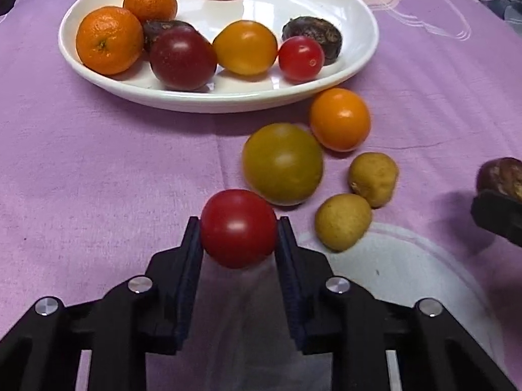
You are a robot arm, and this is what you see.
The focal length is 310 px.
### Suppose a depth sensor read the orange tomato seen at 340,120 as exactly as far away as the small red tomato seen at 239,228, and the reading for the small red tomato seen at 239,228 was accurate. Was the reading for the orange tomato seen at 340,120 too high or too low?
too low

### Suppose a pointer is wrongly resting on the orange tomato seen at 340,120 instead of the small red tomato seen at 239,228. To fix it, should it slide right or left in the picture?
left

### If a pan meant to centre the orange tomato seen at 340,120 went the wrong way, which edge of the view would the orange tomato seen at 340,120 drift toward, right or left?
right

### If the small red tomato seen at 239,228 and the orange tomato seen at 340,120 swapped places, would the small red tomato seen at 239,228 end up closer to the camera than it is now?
no

